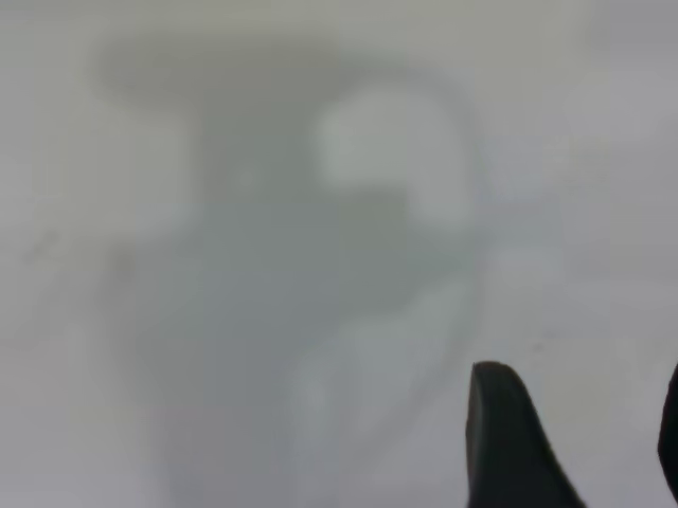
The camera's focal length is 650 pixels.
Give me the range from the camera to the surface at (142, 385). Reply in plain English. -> The depth is 0.277 m.
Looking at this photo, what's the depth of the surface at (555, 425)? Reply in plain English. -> Roughly 0.309 m.
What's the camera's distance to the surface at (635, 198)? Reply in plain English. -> Roughly 0.291 m.
